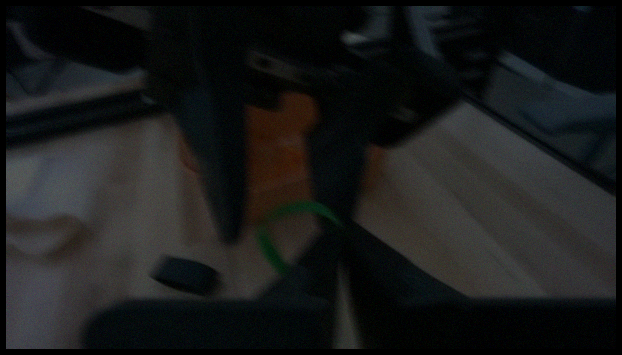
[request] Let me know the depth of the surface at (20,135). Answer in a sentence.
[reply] The surface at (20,135) sits about 43.5 centimetres away.
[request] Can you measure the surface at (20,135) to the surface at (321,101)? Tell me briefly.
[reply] 50.5 centimetres
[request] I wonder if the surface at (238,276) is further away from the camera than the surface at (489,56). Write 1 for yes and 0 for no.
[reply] 0
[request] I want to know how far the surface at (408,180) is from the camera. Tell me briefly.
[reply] Roughly 33.4 centimetres.
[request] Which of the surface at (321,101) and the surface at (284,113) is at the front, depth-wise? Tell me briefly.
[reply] Going with the surface at (321,101).
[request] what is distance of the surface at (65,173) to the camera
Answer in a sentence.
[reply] I'd estimate 38.5 centimetres.
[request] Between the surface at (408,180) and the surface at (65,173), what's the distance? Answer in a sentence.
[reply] I'd say 41.9 centimetres.
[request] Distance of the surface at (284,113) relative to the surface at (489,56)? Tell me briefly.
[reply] About 50.2 centimetres.
